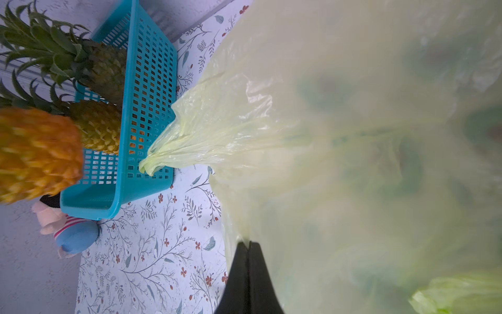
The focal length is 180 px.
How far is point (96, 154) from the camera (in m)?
0.41
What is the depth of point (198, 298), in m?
0.27
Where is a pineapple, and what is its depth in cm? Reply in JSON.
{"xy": [68, 57], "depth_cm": 24.6}
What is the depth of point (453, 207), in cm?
14.7
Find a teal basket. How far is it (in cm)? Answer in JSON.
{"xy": [117, 178], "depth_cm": 23.4}
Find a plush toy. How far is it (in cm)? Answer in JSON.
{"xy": [75, 231], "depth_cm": 43.9}
